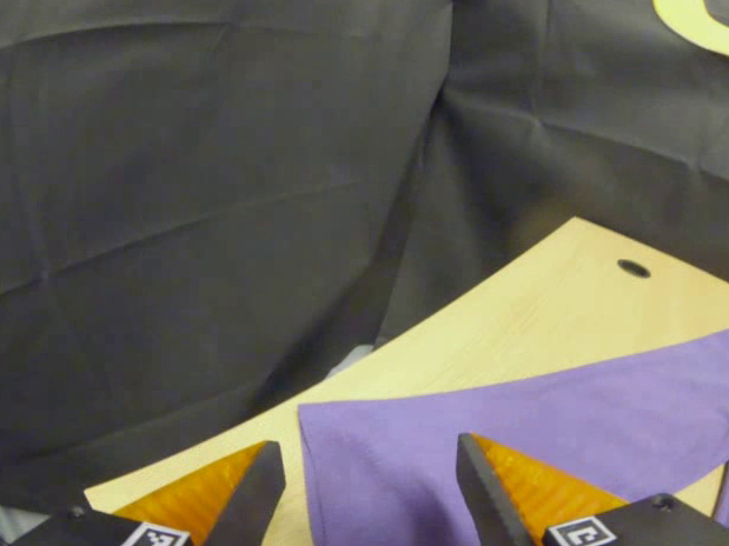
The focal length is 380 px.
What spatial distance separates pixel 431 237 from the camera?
1.039 metres

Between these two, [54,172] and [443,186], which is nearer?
[54,172]

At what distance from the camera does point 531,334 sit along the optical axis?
308 millimetres

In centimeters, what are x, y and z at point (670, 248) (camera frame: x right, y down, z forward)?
(60.0, -5.6, 55.9)

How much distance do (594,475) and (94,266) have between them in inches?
28.62

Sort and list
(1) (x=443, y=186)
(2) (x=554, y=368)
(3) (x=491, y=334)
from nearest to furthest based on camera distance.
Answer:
1. (2) (x=554, y=368)
2. (3) (x=491, y=334)
3. (1) (x=443, y=186)

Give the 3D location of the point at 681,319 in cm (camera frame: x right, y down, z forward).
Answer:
(38.0, 6.2, 33.0)

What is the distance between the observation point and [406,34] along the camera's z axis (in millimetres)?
760

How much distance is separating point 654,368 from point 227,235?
0.709 metres

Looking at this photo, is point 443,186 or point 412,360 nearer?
point 412,360

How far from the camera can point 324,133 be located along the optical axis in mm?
748

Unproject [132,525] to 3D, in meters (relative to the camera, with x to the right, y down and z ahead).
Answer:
(-0.064, 0.078, 0.065)

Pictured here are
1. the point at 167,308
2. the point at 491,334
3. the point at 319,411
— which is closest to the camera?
the point at 319,411

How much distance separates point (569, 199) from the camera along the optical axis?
723 mm

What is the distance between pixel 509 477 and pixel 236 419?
0.934 meters

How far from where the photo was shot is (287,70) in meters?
0.630

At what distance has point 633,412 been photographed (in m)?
0.215

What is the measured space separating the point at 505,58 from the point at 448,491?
3.096 ft

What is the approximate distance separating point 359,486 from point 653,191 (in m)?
0.752

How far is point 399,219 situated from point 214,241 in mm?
512

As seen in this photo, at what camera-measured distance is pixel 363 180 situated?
0.870m

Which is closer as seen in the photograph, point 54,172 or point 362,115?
point 54,172

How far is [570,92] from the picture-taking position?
24.80 inches
